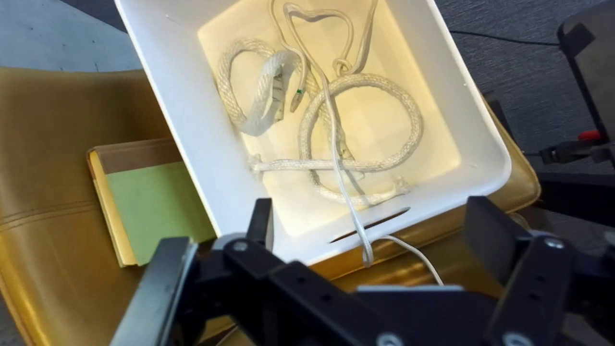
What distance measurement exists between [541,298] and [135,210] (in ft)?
1.325

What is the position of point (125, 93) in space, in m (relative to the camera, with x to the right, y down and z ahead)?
(-0.258, -0.113, 0.500)

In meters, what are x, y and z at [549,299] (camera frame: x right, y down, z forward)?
(0.056, 0.029, 0.081)

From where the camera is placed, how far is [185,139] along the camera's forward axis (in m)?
0.388

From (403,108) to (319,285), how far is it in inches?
16.81

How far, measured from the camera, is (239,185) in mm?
463

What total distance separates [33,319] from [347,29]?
1.577 feet

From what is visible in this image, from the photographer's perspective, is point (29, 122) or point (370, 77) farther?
point (370, 77)

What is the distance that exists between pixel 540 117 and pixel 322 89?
95.6cm

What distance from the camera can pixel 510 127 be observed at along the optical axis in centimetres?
114.0

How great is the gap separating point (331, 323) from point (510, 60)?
51.38 inches

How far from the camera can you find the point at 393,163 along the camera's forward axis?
18.85 inches

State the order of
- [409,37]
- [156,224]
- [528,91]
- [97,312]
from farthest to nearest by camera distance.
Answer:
[528,91]
[409,37]
[156,224]
[97,312]

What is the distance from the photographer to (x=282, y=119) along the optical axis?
1.695ft

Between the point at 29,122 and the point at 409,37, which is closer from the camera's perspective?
the point at 29,122

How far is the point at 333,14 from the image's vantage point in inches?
19.63

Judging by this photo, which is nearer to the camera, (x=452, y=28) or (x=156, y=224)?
(x=156, y=224)

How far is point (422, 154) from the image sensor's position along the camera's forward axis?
1.554 ft

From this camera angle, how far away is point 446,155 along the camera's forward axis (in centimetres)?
46.6

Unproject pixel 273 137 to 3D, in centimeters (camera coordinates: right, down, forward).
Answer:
(-5.0, -5.3, 52.2)

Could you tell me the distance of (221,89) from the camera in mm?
522

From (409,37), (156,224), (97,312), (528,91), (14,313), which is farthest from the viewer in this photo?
(528,91)
